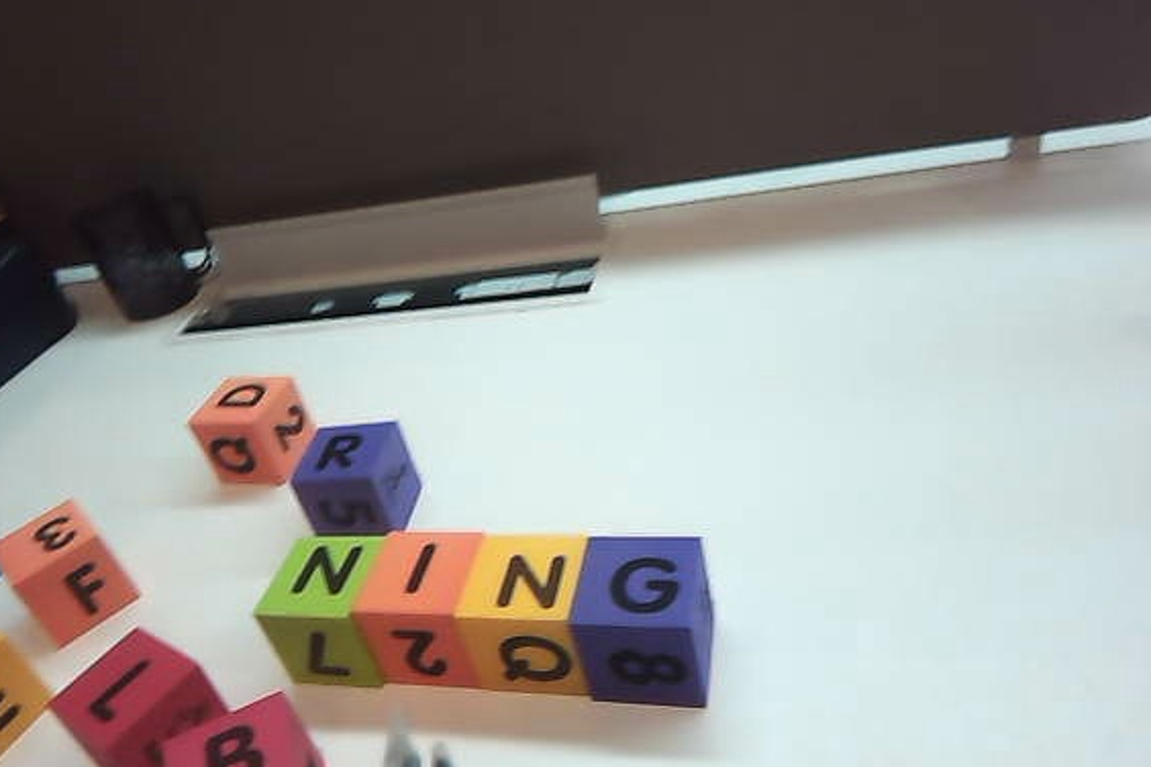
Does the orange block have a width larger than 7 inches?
no

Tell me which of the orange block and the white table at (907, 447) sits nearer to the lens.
the white table

